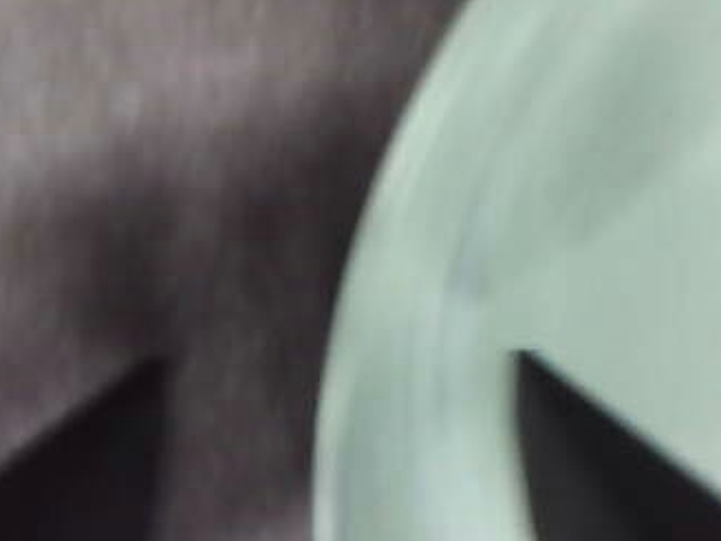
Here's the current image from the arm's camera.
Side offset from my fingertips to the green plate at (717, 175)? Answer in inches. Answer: About 2.0 inches right, I think.
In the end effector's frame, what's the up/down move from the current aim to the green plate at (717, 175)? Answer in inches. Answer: 0.8 inches up relative to the gripper axis.
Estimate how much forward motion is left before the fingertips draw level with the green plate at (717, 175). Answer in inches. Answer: Something like 0.7 inches.
